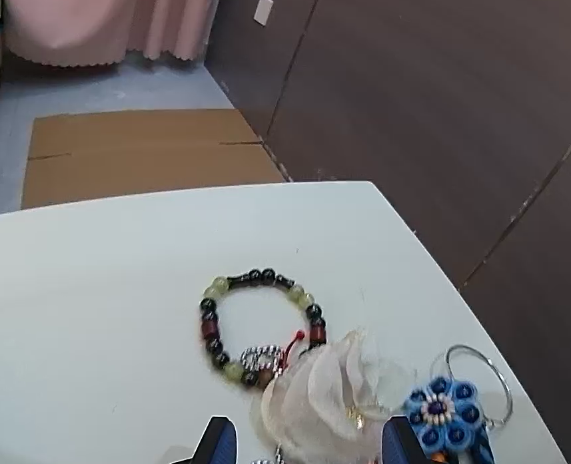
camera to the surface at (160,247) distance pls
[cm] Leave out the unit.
21.1
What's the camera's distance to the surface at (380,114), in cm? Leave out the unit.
79.1
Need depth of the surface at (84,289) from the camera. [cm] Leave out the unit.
17.8
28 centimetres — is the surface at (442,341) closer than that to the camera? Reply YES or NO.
YES.
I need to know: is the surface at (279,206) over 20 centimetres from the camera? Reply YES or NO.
YES.
